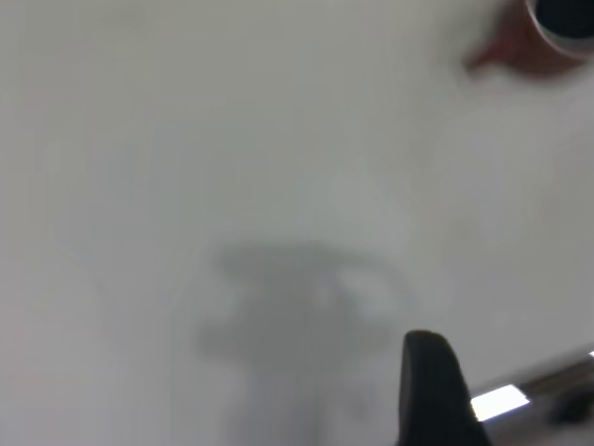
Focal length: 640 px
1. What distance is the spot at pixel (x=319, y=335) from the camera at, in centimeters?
54.8 centimeters
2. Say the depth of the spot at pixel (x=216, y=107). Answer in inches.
22.0 inches
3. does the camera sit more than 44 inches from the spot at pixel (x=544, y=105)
No
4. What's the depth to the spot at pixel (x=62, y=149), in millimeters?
565 millimeters
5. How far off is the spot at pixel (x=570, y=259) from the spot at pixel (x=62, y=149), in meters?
0.445 meters
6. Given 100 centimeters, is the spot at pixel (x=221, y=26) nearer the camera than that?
Yes
